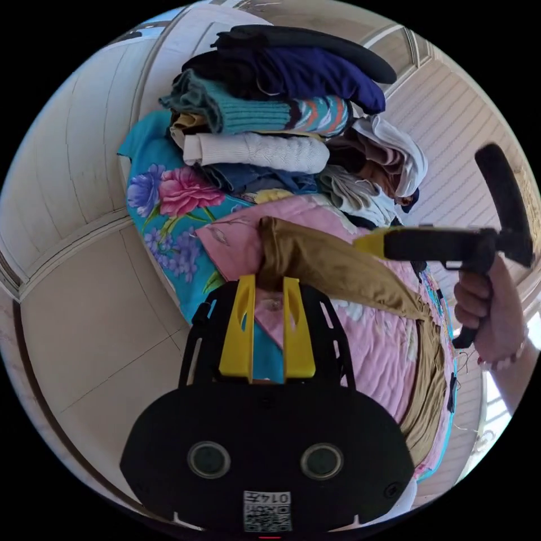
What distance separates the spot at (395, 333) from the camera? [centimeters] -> 25.5 centimeters
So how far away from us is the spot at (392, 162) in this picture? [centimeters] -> 22.7 centimeters
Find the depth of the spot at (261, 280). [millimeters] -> 173 millimeters
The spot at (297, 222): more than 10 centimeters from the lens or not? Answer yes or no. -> yes
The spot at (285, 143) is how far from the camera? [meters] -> 0.223 meters
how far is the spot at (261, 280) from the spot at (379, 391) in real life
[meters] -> 0.250 meters
